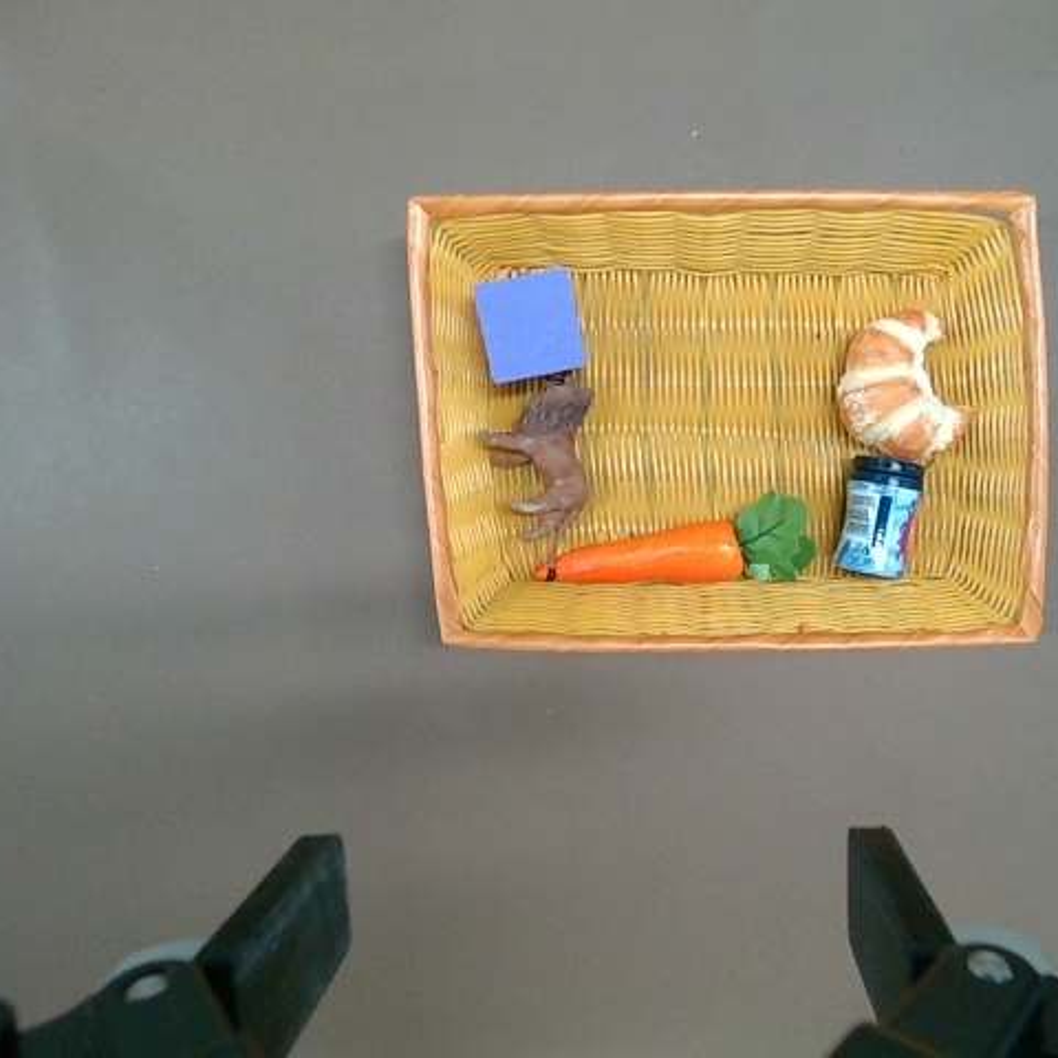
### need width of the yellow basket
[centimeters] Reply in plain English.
That'd be about 39.4 centimeters.

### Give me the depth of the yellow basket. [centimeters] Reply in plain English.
58.5 centimeters, roughly.

